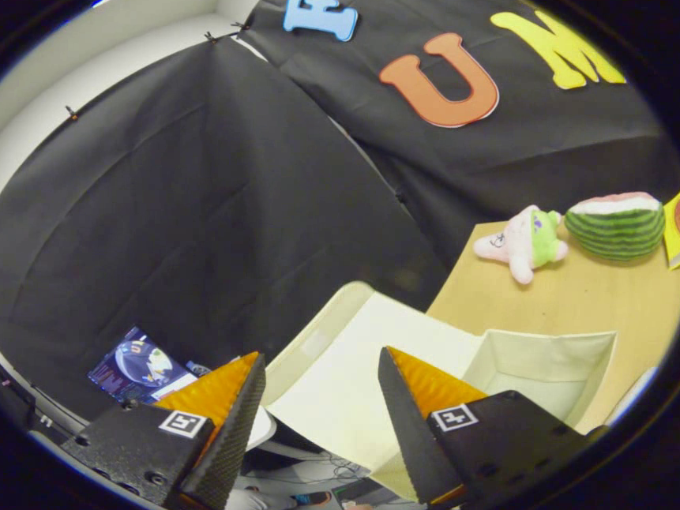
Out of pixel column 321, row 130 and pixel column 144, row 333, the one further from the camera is pixel column 321, row 130.
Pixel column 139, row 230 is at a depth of 663 millimetres.
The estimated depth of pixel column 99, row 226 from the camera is 584 millimetres.
